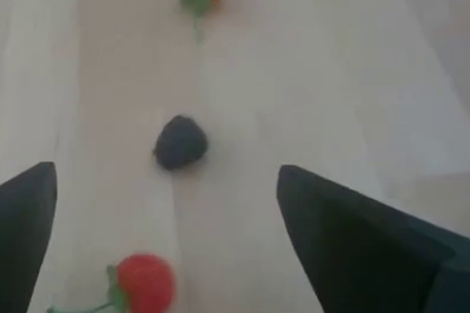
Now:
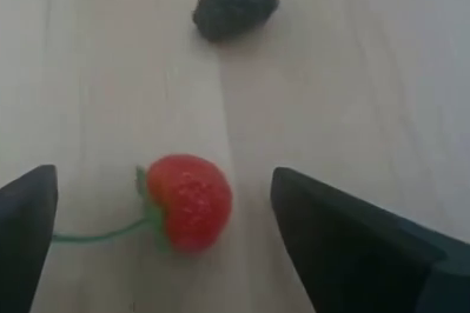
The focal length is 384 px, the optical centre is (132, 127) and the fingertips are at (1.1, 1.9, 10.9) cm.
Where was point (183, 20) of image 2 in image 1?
[145, 155]
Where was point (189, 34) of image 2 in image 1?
[150, 165]
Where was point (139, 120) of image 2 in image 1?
[113, 227]
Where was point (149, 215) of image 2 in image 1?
[114, 300]
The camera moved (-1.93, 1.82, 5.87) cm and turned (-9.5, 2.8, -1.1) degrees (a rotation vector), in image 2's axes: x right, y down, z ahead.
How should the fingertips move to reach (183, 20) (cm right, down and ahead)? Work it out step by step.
In image 1: (145, 155)
Lens distortion: small
Corrected for the turn = (145, 155) rotated by (9.5, -2.8, 1.1) degrees = (126, 91)
Parallax in y = 91 - 20 = 71 px
Pixels from centre = 91 - 127 = -36 px
Depth = (focal length * move down - pixels from centre * move ahead) / parallax = (384 * 1.82 - (-36) * 5.87) / 71 = (698.88 - (-211.32)) / 71 = 910.2 / 71 = 12.8 cm
Right of the camera = (x - centre x) * depth / focal length = (183 - 132) * 12.8 / 384 = 1.7 cm
Down from the camera = (y - centre y) * depth / focal length = (20 - 127) * 12.8 / 384 = -3.6 cm
Offset = (right, down, depth) - fingertips = (1.7, -3.6, 12.8) - (1.1, 1.9, 10.9) = (0.6, -5.5, 1.9) cm
Is that point where the fingertips would close? no
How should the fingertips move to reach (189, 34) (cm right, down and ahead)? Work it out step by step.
In image 1: (150, 165)
Lens distortion: small
Corrected for the turn = (150, 165) rotated by (9.5, -2.8, 1.1) degrees = (131, 101)
Parallax in y = 101 - 34 = 67 px
Pixels from centre = 101 - 127 = -26 px
Depth = (focal length * move down - pixels from centre * move ahead) / parallax = (384 * 1.82 - (-26) * 5.87) / 67 = (698.88 - (-152.62)) / 67 = 851.5 / 67 = 12.7 cm
Right of the camera = (x - centre x) * depth / focal length = (189 - 132) * 12.7 / 384 = 1.9 cm
Down from the camera = (y - centre y) * depth / focal length = (34 - 127) * 12.7 / 384 = -3.1 cm
Offset = (right, down, depth) - fingertips = (1.9, -3.1, 12.7) - (1.1, 1.9, 10.9) = (0.8, -5.0, 1.8) cm
Is that point where the fingertips would close? no
